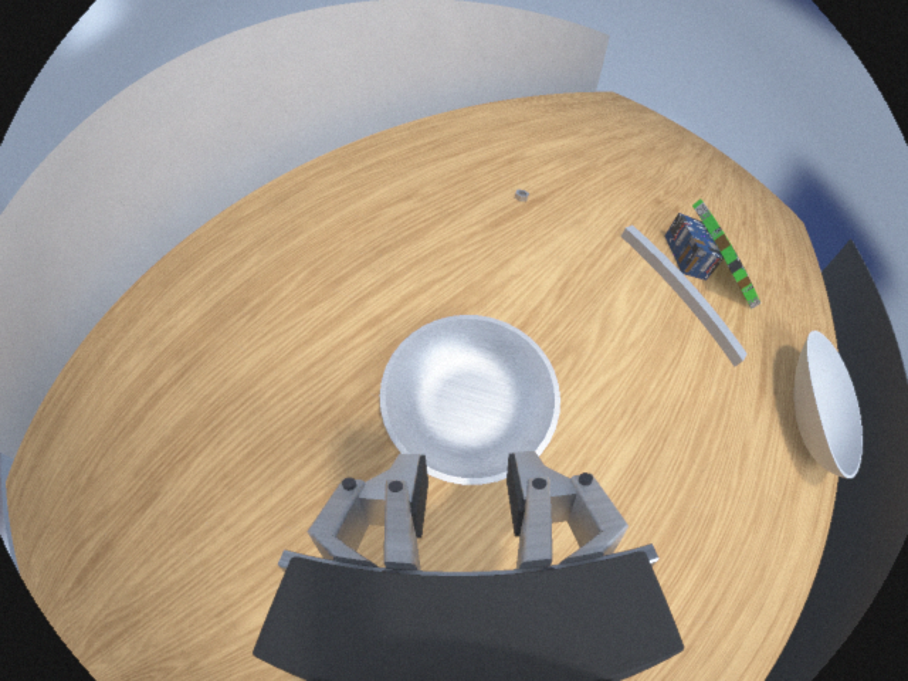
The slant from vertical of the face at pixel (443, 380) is 89 degrees.
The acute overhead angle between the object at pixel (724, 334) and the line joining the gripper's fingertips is 60 degrees.
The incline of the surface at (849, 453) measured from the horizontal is 59 degrees.
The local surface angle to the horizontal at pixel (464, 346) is 40 degrees.
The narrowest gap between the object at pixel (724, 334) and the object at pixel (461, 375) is 173 mm.
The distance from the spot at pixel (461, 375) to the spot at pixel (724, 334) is 234 mm.
